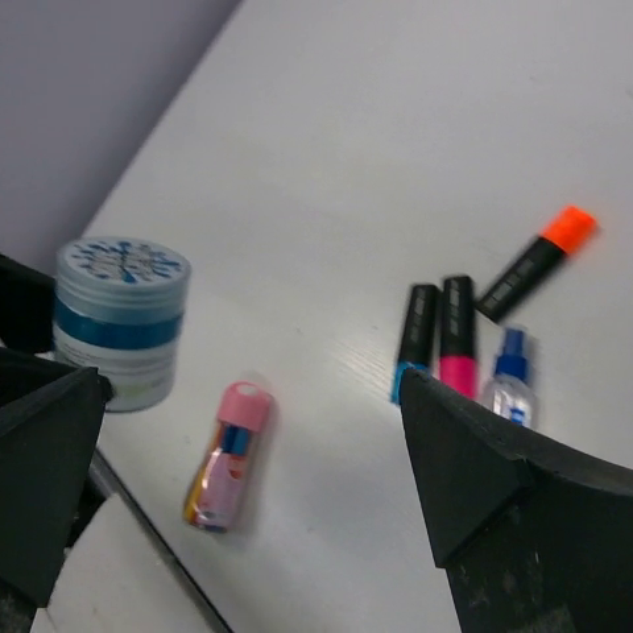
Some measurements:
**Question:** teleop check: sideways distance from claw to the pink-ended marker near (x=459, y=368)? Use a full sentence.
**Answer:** The lateral shift required before the jaws line up with the pink-ended marker near (x=459, y=368) is 14.9 cm right.

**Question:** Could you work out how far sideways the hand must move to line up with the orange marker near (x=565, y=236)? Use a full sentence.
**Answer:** For the fingers to line up with the orange marker near (x=565, y=236), the hand should shift 22.6 cm right.

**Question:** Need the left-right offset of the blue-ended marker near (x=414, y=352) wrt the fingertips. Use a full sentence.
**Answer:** Measured left/right from the fingertips, the blue-ended marker near (x=414, y=352) sits 12.1 cm right.

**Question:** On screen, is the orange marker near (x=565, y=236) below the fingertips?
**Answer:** No.

